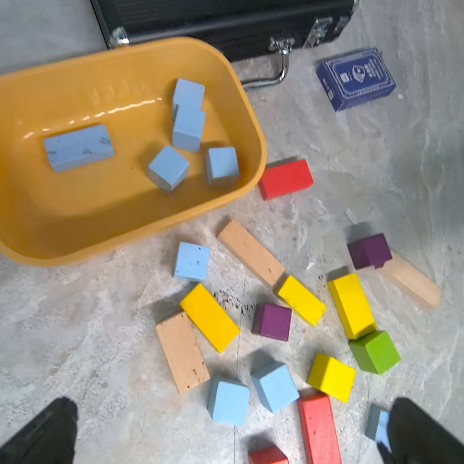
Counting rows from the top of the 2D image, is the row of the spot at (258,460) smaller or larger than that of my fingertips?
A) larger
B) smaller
A) larger
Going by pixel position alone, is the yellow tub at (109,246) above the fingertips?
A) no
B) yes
B) yes
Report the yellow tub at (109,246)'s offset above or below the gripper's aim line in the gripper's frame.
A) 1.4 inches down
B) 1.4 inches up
A) 1.4 inches down
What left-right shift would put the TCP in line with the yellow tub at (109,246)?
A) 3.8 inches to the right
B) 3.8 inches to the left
B) 3.8 inches to the left
